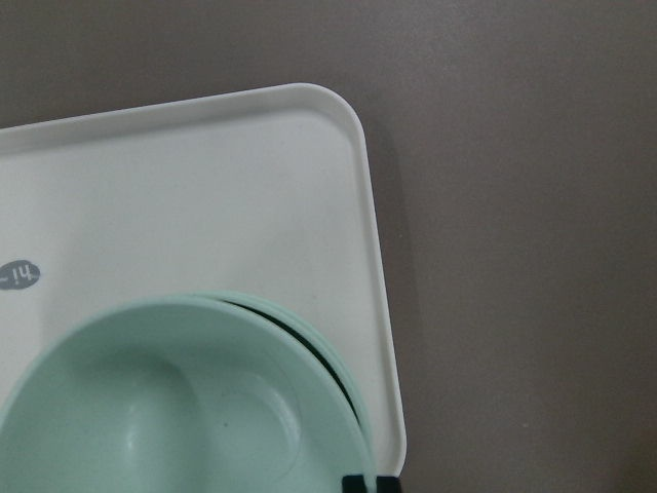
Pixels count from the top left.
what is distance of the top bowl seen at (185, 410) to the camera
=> About 215 mm
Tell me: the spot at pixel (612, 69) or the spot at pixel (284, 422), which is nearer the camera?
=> The spot at pixel (284, 422)
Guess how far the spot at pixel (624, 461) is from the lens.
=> About 242 mm
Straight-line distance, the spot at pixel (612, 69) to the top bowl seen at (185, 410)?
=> About 278 mm
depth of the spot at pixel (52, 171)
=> About 268 mm
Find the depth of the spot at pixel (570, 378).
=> About 246 mm
